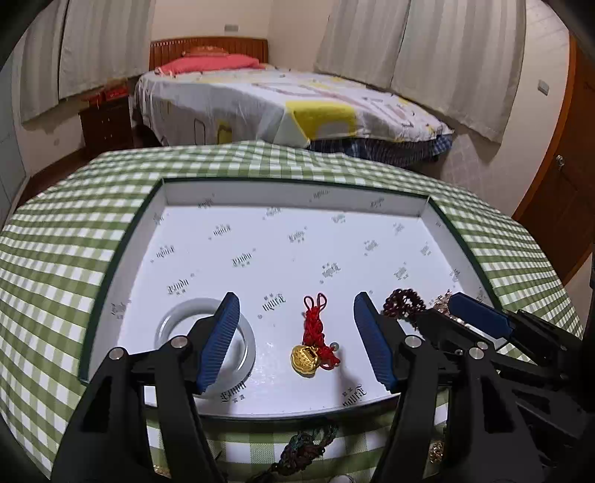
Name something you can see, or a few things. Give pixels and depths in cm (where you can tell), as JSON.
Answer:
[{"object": "white bangle", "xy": [178, 319]}, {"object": "shallow white tray", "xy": [122, 256], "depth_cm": 14.1}, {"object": "gold charm", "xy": [304, 360], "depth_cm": 13.2}, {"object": "bed", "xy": [279, 108], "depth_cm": 39.9}, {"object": "dark red bead bracelet", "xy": [403, 302]}]

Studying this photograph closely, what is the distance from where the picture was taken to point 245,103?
45.9cm

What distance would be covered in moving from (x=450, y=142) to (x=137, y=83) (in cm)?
263.2

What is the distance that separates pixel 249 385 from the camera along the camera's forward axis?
12.0cm

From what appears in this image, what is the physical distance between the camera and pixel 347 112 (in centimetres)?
49.1

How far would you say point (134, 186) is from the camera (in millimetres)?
250

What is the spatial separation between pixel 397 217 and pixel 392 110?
851mm

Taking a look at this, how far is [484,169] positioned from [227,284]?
69.26 inches

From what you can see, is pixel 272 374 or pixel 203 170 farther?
pixel 203 170

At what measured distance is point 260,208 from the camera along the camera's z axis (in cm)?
24.6

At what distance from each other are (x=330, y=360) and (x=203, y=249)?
140 mm

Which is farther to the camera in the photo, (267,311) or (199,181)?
(199,181)

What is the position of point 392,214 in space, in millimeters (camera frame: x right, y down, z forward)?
(123, -33, 277)

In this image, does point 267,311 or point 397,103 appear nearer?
point 267,311

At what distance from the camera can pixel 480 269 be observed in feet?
0.593

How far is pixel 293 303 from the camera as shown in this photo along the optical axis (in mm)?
170

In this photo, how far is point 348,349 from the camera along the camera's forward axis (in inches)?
5.81

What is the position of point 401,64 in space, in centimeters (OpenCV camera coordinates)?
(76.8, -129.1, 118.6)
